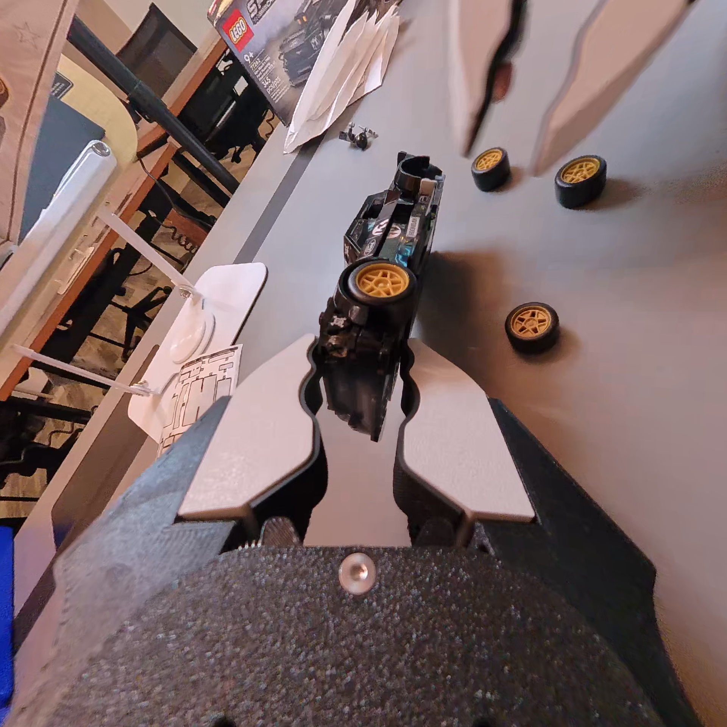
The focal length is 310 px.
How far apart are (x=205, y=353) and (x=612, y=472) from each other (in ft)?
1.175

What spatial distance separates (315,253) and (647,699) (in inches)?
12.75

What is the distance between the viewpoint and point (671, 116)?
0.555 feet

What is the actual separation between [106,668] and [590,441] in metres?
0.161

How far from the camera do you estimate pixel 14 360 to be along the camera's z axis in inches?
46.57

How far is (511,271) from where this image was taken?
0.185m

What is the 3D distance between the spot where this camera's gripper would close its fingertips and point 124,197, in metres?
1.778

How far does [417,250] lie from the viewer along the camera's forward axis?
0.430ft

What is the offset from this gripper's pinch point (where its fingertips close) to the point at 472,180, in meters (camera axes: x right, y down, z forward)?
(0.084, -0.130, 0.089)

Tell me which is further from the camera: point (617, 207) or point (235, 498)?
point (617, 207)

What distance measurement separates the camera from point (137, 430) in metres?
0.365

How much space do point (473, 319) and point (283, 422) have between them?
14.2 centimetres

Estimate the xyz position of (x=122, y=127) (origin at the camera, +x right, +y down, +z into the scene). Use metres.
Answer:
(-0.224, -0.219, 0.283)

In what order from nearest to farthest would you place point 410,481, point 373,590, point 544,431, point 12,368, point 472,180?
point 373,590
point 410,481
point 544,431
point 472,180
point 12,368

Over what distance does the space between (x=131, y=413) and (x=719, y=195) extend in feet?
1.756

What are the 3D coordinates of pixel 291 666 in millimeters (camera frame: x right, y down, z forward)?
(-9, 40, 40)

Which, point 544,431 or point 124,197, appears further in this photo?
point 124,197

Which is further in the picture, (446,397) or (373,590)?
(446,397)

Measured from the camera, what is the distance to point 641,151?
171 millimetres

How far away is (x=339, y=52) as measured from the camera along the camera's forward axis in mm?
374

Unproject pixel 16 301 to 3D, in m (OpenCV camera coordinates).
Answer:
(-0.245, -0.044, 0.215)

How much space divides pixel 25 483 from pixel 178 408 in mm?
3414

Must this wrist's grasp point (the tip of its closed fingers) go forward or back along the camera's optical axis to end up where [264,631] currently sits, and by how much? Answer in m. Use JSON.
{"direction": "back", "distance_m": 0.101}

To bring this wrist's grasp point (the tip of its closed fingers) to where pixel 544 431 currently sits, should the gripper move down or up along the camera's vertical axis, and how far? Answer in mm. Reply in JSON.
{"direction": "down", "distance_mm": 41}

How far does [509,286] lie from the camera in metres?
0.182

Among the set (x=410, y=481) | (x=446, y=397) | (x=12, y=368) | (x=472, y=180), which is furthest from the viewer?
(x=12, y=368)

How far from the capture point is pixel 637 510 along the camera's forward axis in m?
0.116
